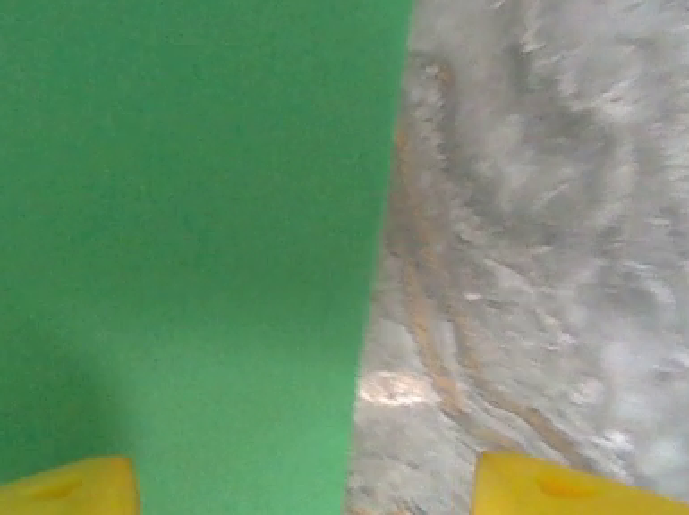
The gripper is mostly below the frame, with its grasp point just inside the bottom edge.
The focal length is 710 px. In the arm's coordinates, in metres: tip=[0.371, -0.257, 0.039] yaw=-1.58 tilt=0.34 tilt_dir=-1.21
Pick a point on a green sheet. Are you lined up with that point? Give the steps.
Green sheet: pixel (58, 59)
Going straight down, the gripper lands at: (265, 420)
Offset right in the picture ~ -0.025 m
Offset up in the picture ~ 0.056 m
Picture right, in the arm's axes = (cos(yaw), sin(yaw)) = (cos(-1.58), sin(-1.58)) = (-0.009, -1.000)
Picture up, in the arm's axes = (-sin(yaw), cos(yaw)) = (1.000, -0.009)
Move = offset right * picture right + offset up * picture up = -0.025 * (-0.009, -1.000) + 0.056 * (1.000, -0.009) = (0.056, 0.024) m
New position = tip + move = (0.371, -0.257) + (0.056, 0.024) = (0.427, -0.233) m
Length of the move = sqrt(0.056**2 + 0.024**2) = 0.061 m
Lined up (within 0.02 m)? 0.061 >= 0.02, so no
